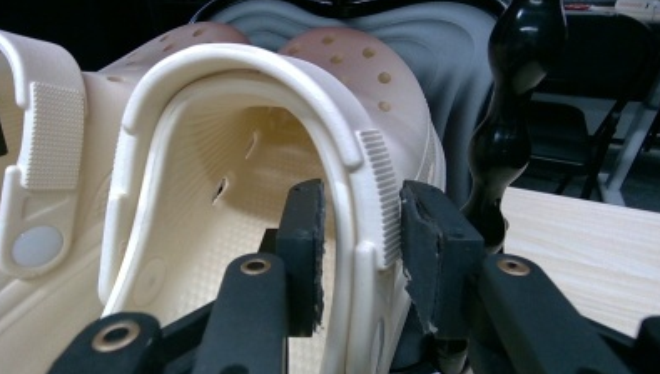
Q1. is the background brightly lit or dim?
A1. mostly dim

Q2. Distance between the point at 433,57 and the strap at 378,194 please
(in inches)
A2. 8 inches

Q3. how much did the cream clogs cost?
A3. i can't tell the price of the clogs from a photo.

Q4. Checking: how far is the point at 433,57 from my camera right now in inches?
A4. 11 inches

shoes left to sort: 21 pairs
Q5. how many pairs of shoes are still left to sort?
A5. 21 pairs

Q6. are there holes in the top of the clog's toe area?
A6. yes, there are several round holes in the top of the toe area.

